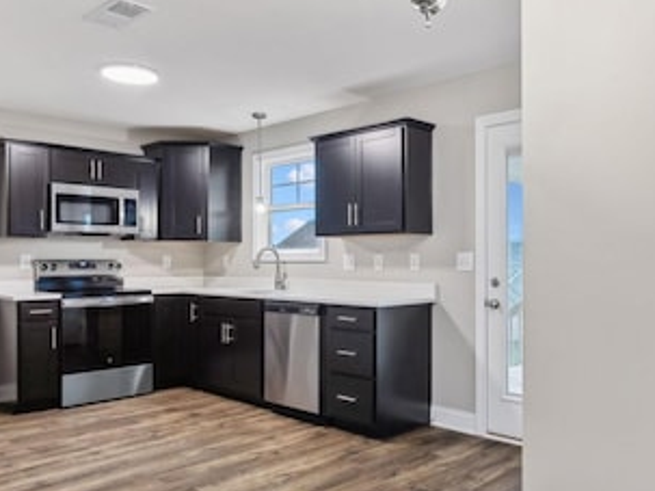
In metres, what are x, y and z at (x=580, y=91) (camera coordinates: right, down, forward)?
(0.96, -0.58, 2.33)

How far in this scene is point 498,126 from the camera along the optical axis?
403 cm

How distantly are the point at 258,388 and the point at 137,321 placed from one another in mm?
1267

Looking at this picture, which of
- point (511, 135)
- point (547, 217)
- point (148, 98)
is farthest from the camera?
point (148, 98)

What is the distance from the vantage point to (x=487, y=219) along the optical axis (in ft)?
13.4

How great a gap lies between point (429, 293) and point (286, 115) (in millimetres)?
2083

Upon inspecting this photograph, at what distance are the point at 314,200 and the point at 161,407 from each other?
2056mm

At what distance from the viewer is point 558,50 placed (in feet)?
7.87

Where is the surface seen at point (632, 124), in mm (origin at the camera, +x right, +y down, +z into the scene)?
(1094, -430, 2182)

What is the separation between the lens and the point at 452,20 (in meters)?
3.27

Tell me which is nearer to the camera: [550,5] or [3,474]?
[550,5]

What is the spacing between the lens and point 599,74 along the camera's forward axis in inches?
89.7

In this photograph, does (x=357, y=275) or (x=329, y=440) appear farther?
(x=357, y=275)

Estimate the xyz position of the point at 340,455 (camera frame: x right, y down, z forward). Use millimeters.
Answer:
(86, 1262, 3670)

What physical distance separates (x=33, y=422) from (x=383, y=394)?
2.51 metres

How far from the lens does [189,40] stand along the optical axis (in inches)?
142

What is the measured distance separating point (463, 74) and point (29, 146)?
3464 mm

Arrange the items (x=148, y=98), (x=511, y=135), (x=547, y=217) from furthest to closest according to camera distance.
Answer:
(x=148, y=98), (x=511, y=135), (x=547, y=217)

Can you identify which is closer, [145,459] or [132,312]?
[145,459]

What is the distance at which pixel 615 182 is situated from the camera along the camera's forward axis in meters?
2.22

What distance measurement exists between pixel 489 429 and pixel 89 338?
10.4 feet

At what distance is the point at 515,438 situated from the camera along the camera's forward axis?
387 centimetres

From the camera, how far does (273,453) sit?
3.73m
